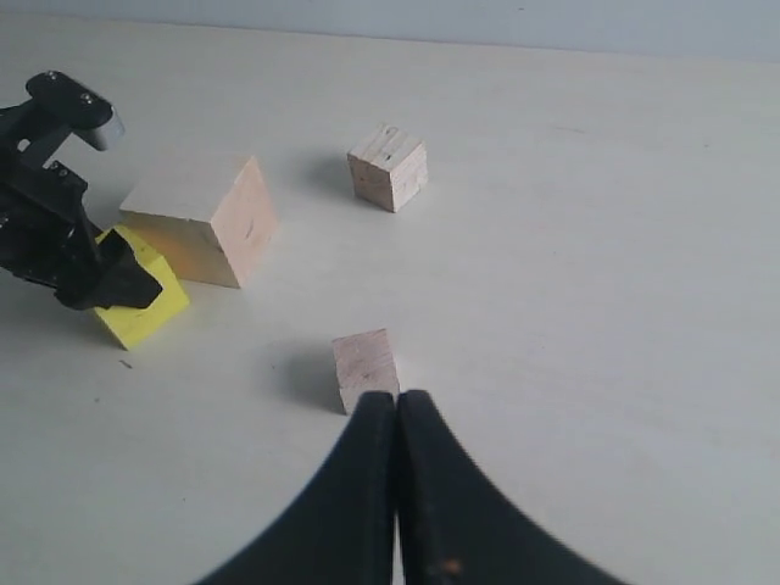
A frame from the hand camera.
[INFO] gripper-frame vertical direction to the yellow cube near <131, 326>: down
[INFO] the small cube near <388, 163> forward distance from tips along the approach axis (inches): 15.8
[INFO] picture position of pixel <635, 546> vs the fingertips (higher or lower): lower
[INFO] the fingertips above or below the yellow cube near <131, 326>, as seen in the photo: below
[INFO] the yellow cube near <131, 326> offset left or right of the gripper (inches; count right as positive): -7.6
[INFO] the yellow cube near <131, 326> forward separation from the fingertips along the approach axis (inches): 12.5
